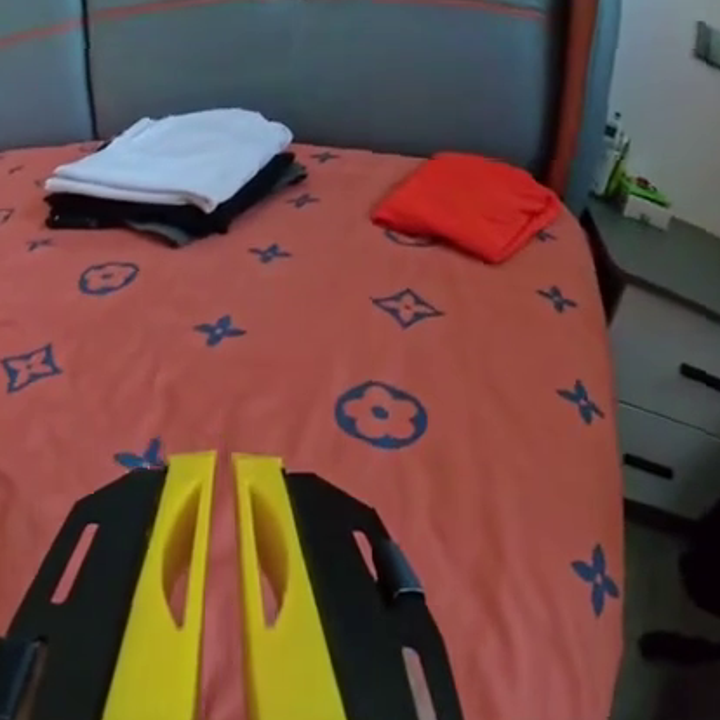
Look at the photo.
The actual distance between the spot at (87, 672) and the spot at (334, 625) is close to 4.0 centimetres.
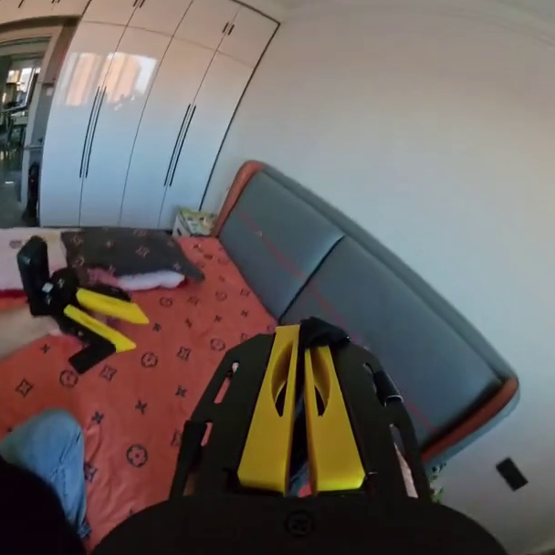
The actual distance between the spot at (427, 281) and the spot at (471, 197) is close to 44.0 centimetres.
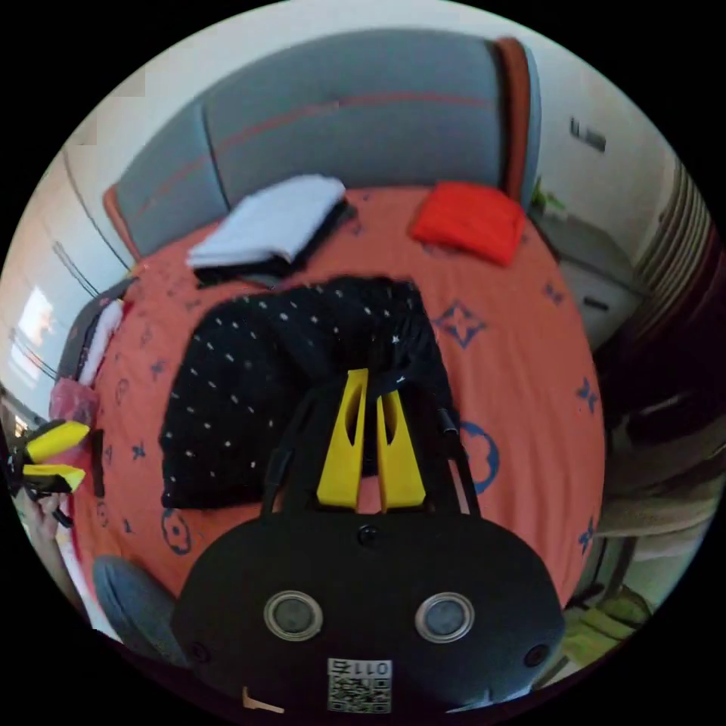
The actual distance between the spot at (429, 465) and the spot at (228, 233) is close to 51.5 centimetres.
